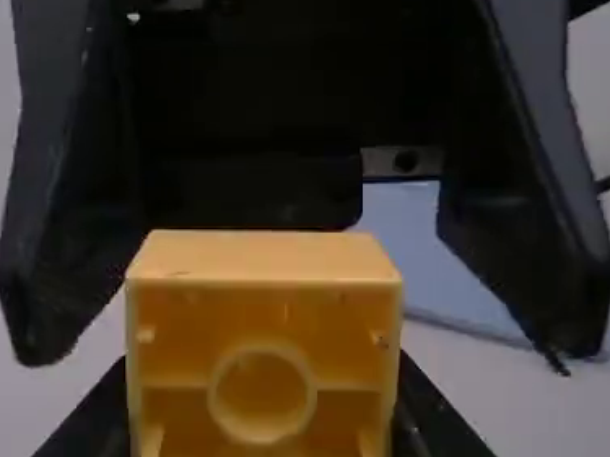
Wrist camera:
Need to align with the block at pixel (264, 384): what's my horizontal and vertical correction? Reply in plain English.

The in-plane displacement between the gripper axis and the block at pixel (264, 384) amounts to 0.0 centimetres right and 1.5 centimetres up.

